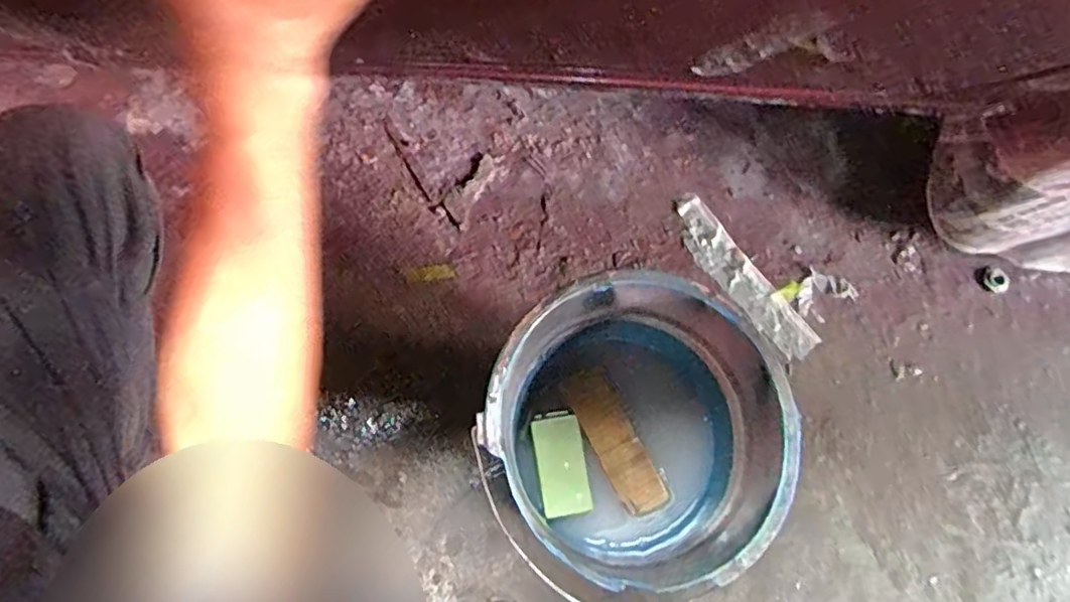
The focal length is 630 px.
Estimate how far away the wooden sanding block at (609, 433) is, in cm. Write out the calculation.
Edges: (577, 371), (653, 511)
Physical size ~ 17.0 cm
Size in pixels = sqrt((653 - 577)**2 + (511 - 371)**2) = 159 px
Distance = focal length * physical size / size in pixels = 630 * 17.0 / 159 = 67.4 cm
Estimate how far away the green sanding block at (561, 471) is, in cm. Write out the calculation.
Edges: (552, 412), (570, 516)
Physical size ~ 10.9 cm
Size in pixels = sqrt((570 - 552)**2 + (516 - 412)**2) = 106 px
Distance = focal length * physical size / size in pixels = 630 * 10.9 / 106 = 64.8 cm
